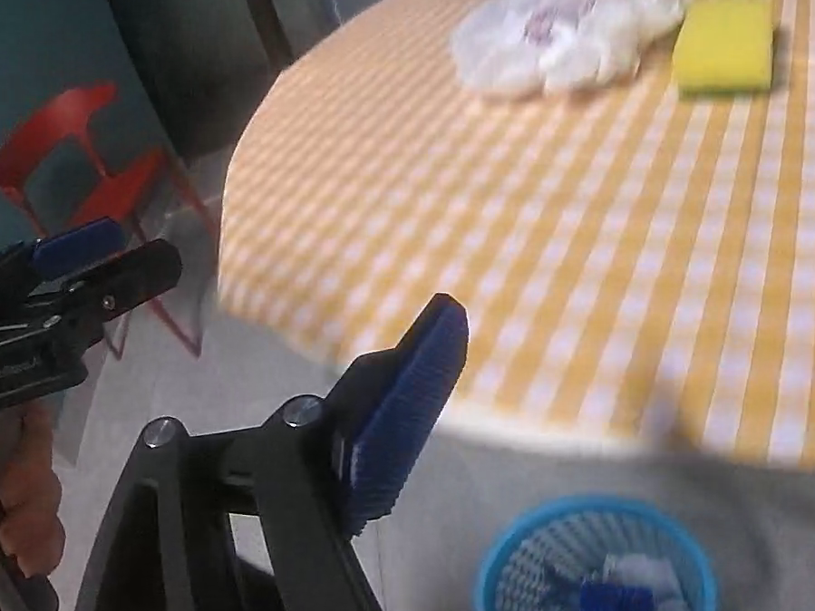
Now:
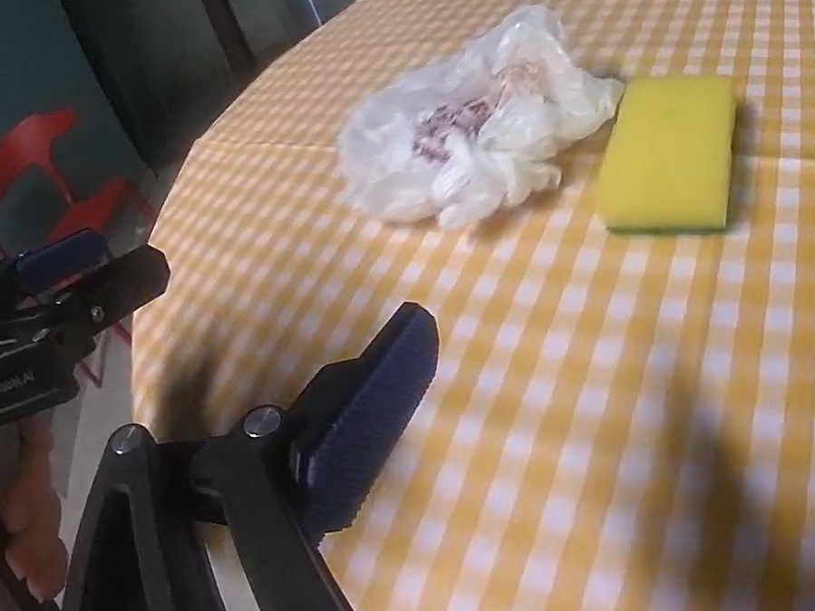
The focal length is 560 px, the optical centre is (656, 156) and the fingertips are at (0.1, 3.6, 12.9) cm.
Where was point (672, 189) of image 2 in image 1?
[730, 61]
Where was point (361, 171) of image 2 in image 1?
[474, 55]
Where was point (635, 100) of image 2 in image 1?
[696, 15]
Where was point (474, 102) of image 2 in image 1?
[572, 7]
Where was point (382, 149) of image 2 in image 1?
[494, 37]
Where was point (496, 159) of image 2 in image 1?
[593, 39]
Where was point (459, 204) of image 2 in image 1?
[563, 69]
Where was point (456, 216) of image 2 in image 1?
[559, 79]
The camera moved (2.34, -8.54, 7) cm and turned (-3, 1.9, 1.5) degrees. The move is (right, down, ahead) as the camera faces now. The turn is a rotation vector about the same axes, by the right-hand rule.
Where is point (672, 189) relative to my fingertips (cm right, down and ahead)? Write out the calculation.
Same point in image 1: (730, 61)
Lens distortion: small
With the camera's turn undone = (730, 61) rotated by (3, -1.9, -1.5) degrees = (709, 29)
Disparity in y = 29 - 189 = -160 px
Pixels from centre = 29 - 156 = -127 px
Depth = (focal length * move down - pixels from centre * move ahead) / disparity = (560 * (-8.54) - (-127) * 7) / (-160) = (-4782.4 - (-889)) / (-160) = -3893.4 / (-160) = 24.3 cm
Right of the camera = (x - centre x) * depth / focal length = (672 - 656) * 24.3 / 560 = 0.7 cm
Down from the camera = (y - centre y) * depth / focal length = (189 - 156) * 24.3 / 560 = 1.4 cm
From the fingertips = (right, down, depth) - fingertips = (0.7, 1.4, 24.3) - (0.1, 3.6, 12.9) = (0.6, -2.2, 11.4) cm
Is that point where the fingertips would close? no
